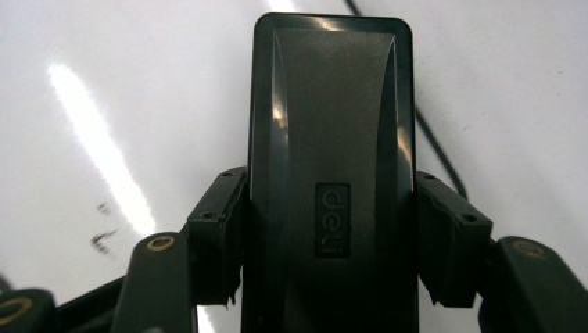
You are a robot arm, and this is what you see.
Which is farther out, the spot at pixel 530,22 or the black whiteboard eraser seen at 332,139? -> spot at pixel 530,22
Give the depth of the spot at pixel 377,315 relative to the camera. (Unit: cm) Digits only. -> 7
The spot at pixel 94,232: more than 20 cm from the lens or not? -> no
